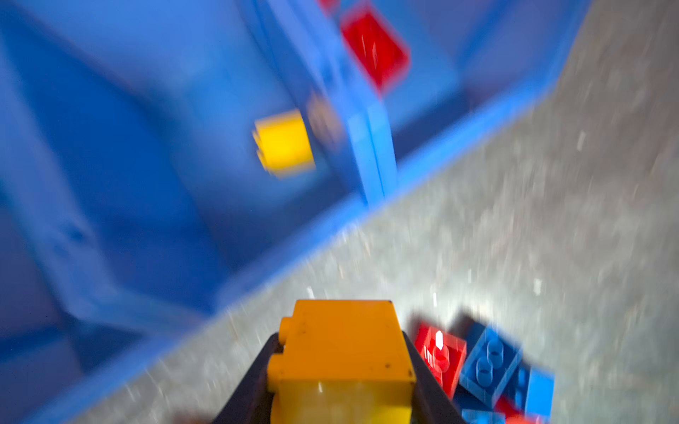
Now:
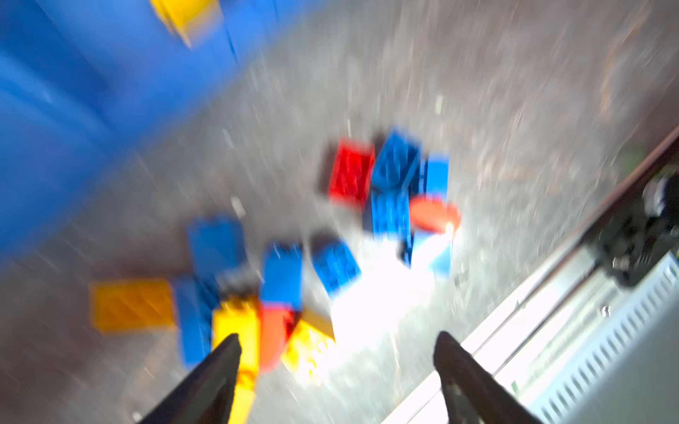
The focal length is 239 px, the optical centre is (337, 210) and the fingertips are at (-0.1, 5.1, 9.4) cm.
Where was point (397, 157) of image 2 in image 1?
[490, 352]
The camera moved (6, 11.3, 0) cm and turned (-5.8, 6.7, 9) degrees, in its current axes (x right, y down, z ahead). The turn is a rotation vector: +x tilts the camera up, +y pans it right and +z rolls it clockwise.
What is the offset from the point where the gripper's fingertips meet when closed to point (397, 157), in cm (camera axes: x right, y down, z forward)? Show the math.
Same point in image 1: (490, 352)
Lens distortion: small, but non-square pixels can throw off triangulation
Estimated depth ≈ 21.6 cm
Right of the camera ≈ 5.4 cm
Down from the camera ≈ -4.5 cm
Offset = (right, down, depth) − fingertips = (5.4, -4.5, 21.6) − (-0.1, 5.1, 9.4) = (5.5, -9.6, 12.2) cm
Would the fingertips close on that exact spot? no
